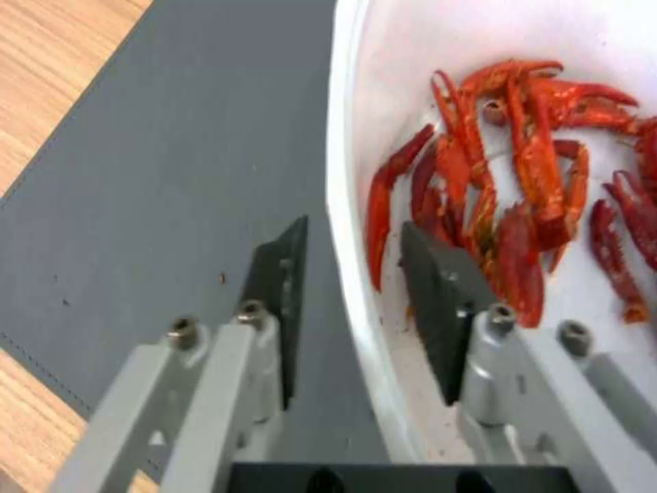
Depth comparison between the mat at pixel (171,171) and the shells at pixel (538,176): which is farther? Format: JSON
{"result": "mat"}

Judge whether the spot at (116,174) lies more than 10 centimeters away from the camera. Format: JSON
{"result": true}

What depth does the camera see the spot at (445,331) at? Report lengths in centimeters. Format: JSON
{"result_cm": 9.4}

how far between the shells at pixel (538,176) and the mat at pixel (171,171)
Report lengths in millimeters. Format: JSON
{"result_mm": 195}

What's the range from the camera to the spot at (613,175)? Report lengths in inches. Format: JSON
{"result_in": 6.6}

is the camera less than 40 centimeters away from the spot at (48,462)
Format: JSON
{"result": true}

